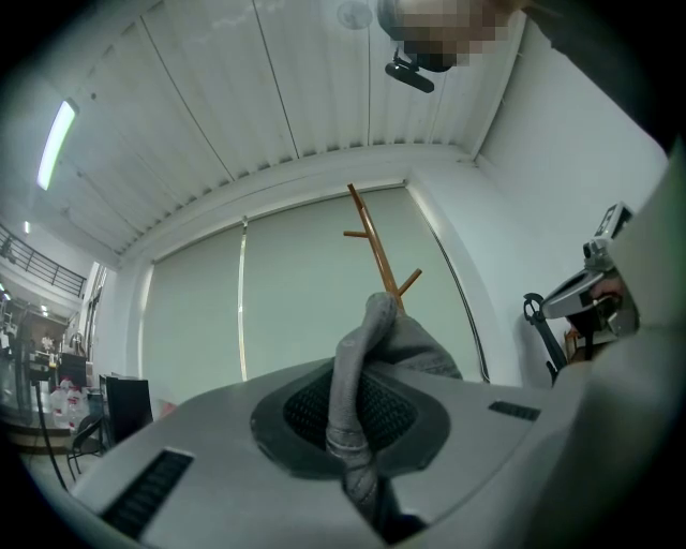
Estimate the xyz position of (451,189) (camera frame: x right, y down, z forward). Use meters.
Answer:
(1.017, -0.797, 1.245)

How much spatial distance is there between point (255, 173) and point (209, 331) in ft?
5.211

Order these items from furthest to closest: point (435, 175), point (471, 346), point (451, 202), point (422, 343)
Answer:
point (435, 175) > point (451, 202) > point (471, 346) > point (422, 343)

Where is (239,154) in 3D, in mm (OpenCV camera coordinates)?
(-975, -1130, 1170)

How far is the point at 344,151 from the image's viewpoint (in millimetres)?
1378

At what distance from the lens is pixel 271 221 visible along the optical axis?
1.475 meters

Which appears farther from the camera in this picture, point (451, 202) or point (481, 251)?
point (451, 202)

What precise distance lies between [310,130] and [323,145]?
0.651 ft

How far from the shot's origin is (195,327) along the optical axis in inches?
45.15

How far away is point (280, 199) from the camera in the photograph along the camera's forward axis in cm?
146.4

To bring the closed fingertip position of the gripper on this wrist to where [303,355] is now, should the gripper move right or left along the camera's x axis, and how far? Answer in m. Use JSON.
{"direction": "left", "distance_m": 0.275}

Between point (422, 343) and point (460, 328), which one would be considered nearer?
point (422, 343)

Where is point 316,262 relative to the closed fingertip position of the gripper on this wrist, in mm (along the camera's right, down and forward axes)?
(-215, -150, 1161)

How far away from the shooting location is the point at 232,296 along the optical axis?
1.233 m

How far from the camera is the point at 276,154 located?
1.293 meters

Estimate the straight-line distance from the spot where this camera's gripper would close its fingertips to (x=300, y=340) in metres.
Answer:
1.081

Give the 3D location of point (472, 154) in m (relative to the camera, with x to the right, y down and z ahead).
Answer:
(1.545, -1.431, 1.361)

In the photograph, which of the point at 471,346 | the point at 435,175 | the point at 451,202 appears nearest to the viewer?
the point at 471,346

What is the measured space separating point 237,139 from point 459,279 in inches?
88.39

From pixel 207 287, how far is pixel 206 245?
55.2 cm

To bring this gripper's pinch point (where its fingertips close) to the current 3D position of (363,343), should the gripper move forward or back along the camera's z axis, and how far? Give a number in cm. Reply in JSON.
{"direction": "back", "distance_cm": 2.2}

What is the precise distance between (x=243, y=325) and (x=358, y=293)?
930 millimetres

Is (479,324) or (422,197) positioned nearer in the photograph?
(479,324)

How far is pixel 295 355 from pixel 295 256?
76.2cm

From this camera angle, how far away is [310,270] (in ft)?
4.096

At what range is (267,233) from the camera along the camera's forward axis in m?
1.427

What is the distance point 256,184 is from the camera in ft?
4.432
